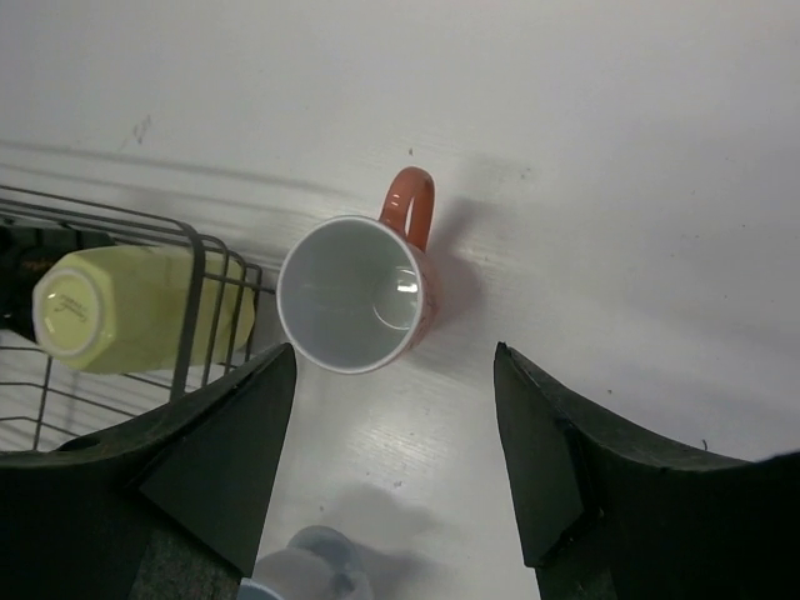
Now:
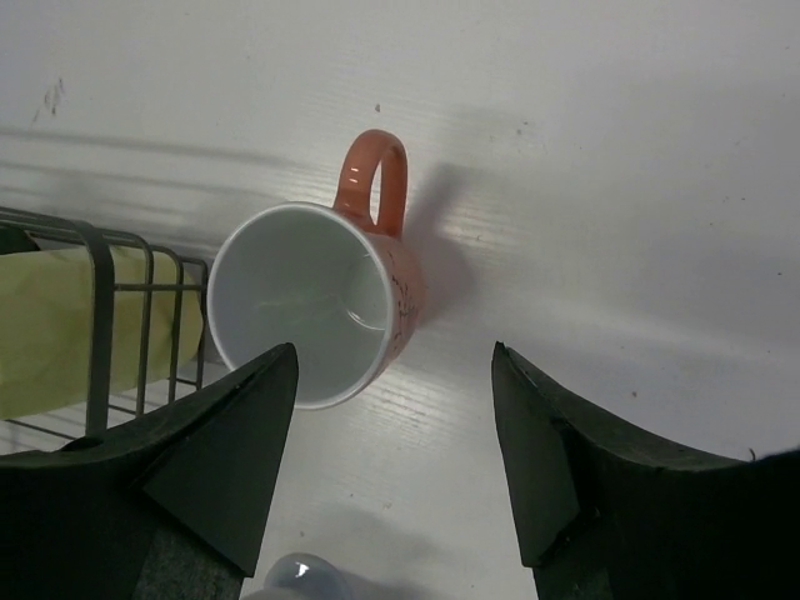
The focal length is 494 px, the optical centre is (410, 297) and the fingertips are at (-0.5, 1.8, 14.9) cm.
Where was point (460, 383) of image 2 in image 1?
[466, 377]
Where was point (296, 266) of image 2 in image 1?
[344, 269]
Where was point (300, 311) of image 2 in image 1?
[343, 305]
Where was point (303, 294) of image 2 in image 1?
[346, 291]
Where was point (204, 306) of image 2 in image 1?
[259, 300]
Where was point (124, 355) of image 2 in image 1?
[200, 333]
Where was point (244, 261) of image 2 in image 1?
[308, 260]
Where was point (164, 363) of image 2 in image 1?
[223, 345]
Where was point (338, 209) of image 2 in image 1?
[384, 223]
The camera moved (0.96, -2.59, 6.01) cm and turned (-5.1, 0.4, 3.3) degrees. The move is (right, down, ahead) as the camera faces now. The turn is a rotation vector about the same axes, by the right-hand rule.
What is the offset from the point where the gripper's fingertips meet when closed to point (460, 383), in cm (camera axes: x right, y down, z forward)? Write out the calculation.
Same point in image 1: (466, 377)
Lens distortion: small
With the camera's turn undone = (466, 377) rotated by (5.1, -0.4, -3.3) degrees = (465, 329)
Shift in y = 329 − 383 = -54 px
Pixels from centre = 329 − 297 = 32 px
Depth = (focal length × move down − pixels from centre × move ahead) ÷ shift = (494 × (-2.59) − 32 × 6.01) ÷ (-54) = (-1279.46 − 192.32) ÷ (-54) = -1471.78 ÷ (-54) = 27.3 cm
Right of the camera = (x − centre x) × depth ÷ focal length = (460 − 410) × 27.3 ÷ 494 = 2.8 cm
Down from the camera = (y − centre y) × depth ÷ focal length = (383 − 297) × 27.3 ÷ 494 = 4.8 cm
From the fingertips = (right, down, depth) − fingertips = (2.8, 4.8, 27.3) − (-0.5, 1.8, 14.9) = (3.3, 3.0, 12.4) cm
Between the fingers? no
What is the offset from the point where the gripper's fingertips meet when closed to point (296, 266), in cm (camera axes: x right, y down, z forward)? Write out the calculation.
Same point in image 1: (344, 269)
Lens distortion: small
With the camera's turn undone = (344, 269) rotated by (5.1, -0.4, -3.3) degrees = (337, 229)
Shift in x = 337 − 296 = 41 px
Pixels from centre = 337 − 410 = -73 px
Depth = (focal length × move right − pixels from centre × move ahead) ÷ shift = (494 × 0.96 − (-73) × 6.01) ÷ 41 = (474.24 − (-438.73)) ÷ 41 = 912.97 ÷ 41 = 22.3 cm
Right of the camera = (x − centre x) × depth ÷ focal length = (296 − 410) × 22.3 ÷ 494 = -5.1 cm
Down from the camera = (y − centre y) × depth ÷ focal length = (266 − 297) × 22.3 ÷ 494 = -1.4 cm
From the fingertips = (right, down, depth) − fingertips = (-5.1, -1.4, 22.3) − (-0.5, 1.8, 14.9) = (-4.6, -3.2, 7.4) cm
Between the fingers? no
